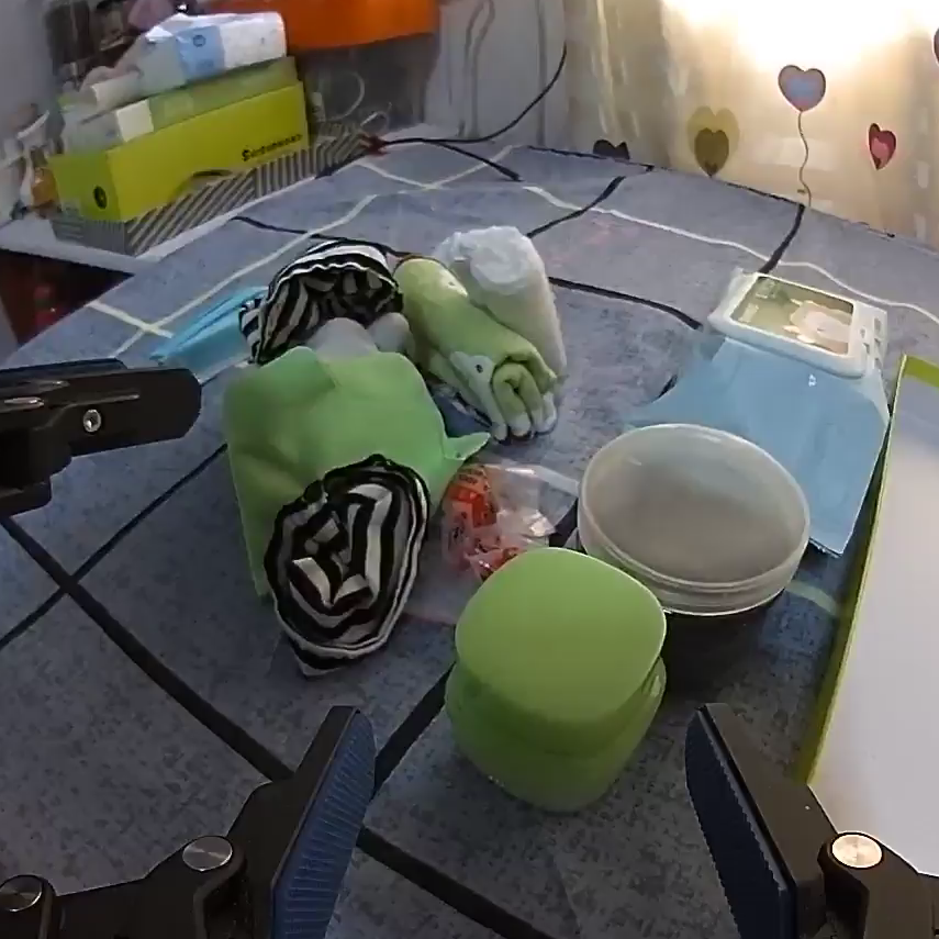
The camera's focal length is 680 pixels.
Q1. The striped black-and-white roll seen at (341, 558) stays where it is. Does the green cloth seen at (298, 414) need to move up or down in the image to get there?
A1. down

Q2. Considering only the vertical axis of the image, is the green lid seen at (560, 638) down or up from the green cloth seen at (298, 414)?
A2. down

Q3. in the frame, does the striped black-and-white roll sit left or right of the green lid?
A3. left

